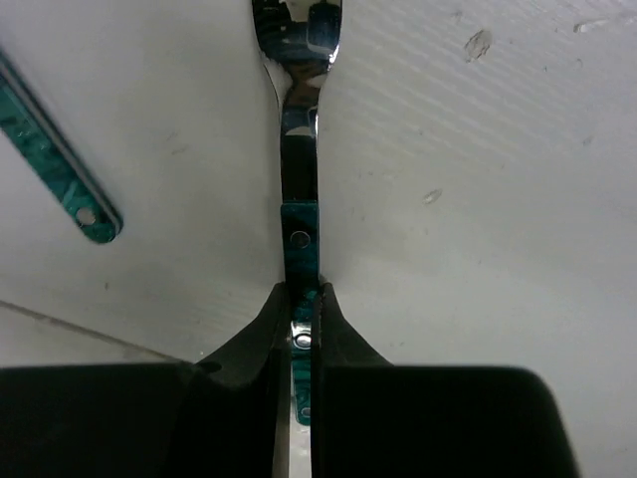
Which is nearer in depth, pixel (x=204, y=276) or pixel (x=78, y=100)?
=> Pixel (x=78, y=100)
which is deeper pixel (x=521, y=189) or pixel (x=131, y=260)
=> Pixel (x=131, y=260)
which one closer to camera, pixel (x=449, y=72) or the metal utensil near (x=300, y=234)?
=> Pixel (x=449, y=72)
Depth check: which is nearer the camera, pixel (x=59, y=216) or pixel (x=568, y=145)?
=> Pixel (x=568, y=145)
